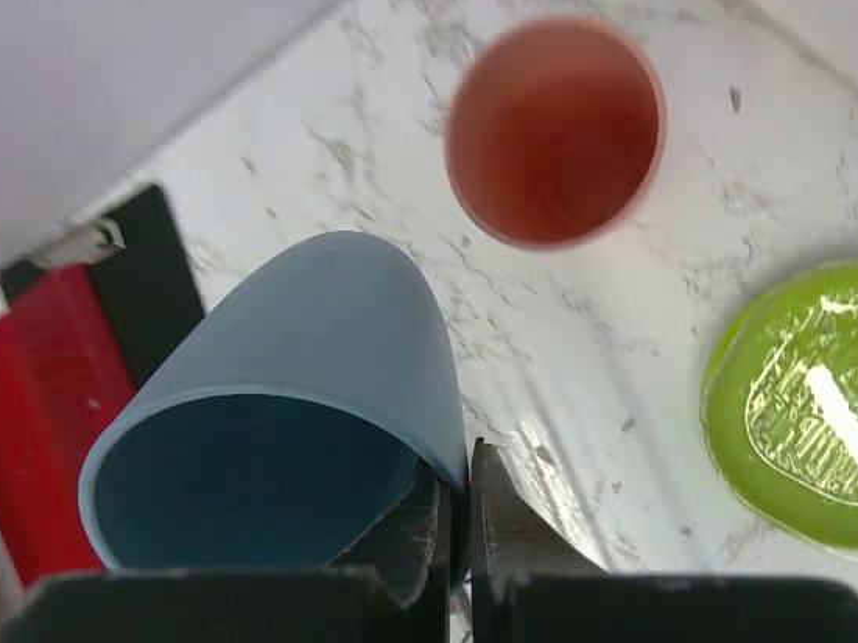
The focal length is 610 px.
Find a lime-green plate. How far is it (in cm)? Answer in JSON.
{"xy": [840, 380], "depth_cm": 31.4}
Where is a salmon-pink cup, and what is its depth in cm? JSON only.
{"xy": [556, 123], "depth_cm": 31.2}
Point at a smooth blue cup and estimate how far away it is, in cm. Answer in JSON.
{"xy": [285, 424], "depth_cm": 17.5}
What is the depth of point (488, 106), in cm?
25.7
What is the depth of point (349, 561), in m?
0.081
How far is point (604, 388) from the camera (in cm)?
36.8
